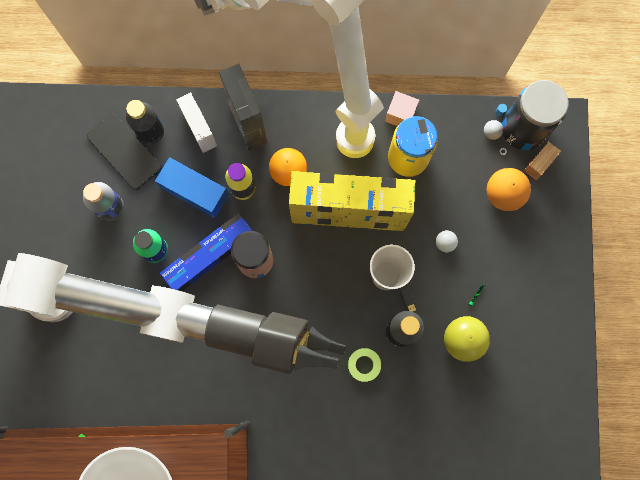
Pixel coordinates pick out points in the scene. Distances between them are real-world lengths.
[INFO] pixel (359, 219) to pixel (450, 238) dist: 17cm
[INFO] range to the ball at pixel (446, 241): 143cm
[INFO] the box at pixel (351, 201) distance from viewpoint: 133cm
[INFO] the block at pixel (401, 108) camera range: 147cm
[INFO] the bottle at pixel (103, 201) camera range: 139cm
